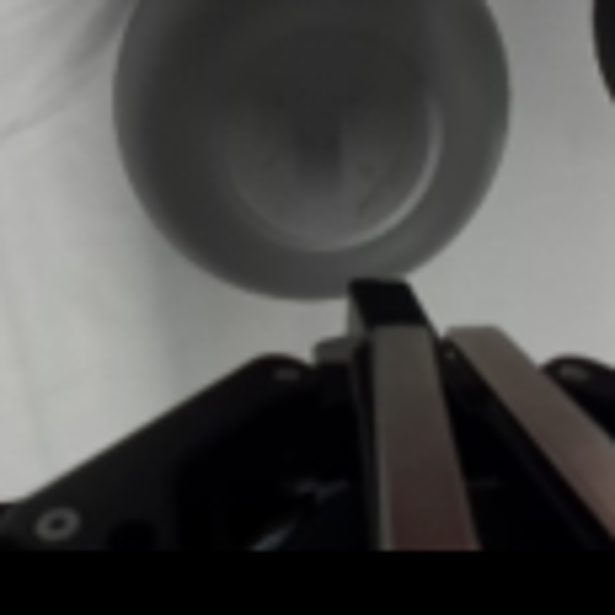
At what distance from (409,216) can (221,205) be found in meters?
0.072

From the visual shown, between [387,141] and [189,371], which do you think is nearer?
[387,141]

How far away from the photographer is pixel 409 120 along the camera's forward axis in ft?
0.767

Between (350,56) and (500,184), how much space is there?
5.04 inches

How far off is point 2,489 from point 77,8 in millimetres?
260

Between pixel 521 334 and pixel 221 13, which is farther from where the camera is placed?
pixel 521 334

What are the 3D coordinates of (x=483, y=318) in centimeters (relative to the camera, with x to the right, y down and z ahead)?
(9.1, 0.5, 35.0)

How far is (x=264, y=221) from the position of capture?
237 mm

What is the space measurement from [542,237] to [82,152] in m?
0.230

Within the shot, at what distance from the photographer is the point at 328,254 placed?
253mm

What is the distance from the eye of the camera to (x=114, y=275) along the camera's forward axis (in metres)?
0.314

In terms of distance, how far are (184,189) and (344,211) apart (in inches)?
2.43

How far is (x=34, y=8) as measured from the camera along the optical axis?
0.836ft

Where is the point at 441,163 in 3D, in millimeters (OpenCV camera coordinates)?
(51, -56, 248)

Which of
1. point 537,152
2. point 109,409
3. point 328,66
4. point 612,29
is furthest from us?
point 109,409

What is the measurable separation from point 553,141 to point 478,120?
0.250ft

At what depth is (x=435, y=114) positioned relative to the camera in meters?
0.239

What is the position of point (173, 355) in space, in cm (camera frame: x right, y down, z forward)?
(-7.0, 2.5, 33.7)

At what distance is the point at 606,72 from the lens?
298 millimetres

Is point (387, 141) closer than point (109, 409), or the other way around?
point (387, 141)

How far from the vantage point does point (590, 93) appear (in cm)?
30.5

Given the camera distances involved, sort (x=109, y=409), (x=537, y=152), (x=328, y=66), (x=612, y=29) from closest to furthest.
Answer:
(x=328, y=66)
(x=612, y=29)
(x=537, y=152)
(x=109, y=409)

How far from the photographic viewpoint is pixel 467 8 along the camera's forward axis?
0.248 meters
